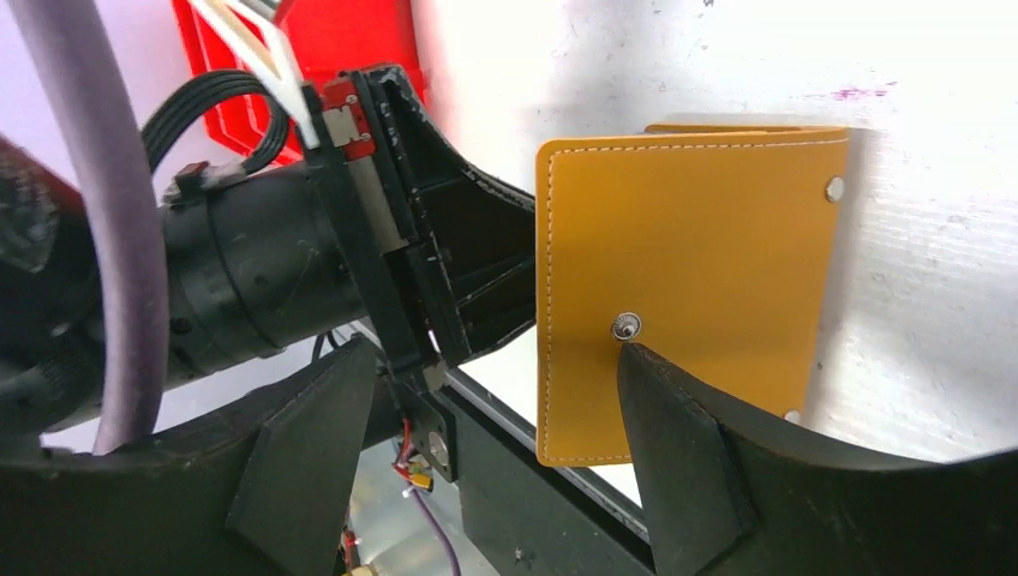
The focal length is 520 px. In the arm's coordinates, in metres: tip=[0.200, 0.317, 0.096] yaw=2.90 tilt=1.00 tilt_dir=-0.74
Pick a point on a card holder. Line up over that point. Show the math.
Card holder: at (687, 210)
Going straight down, the gripper lands at: (688, 273)
Offset right in the image: about 0.025 m
Offset up in the image: about 0.040 m
Image right, in the arm's axes = (cos(yaw), sin(yaw)) = (cos(2.90), sin(2.90)) = (-0.971, 0.239)
Image up, in the arm's axes = (-sin(yaw), cos(yaw)) = (-0.239, -0.971)
Move = offset right * image right + offset up * image up = 0.025 * (-0.971, 0.239) + 0.040 * (-0.239, -0.971) = (-0.034, -0.033) m
New position = tip + move = (0.200, 0.317) + (-0.034, -0.033) = (0.166, 0.284) m
Distance to move = sqrt((-0.034)^2 + (-0.033)^2) = 0.047 m
Lined up before moving (within 0.02 m)? 0.047 >= 0.02, so no
